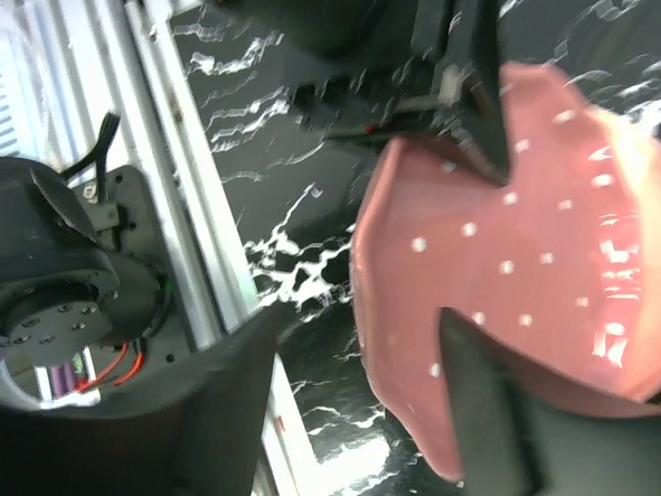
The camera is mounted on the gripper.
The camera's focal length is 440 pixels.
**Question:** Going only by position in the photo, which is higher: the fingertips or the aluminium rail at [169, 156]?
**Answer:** the aluminium rail at [169, 156]

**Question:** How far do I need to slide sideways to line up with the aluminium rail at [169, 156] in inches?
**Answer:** 5.9 in to the left

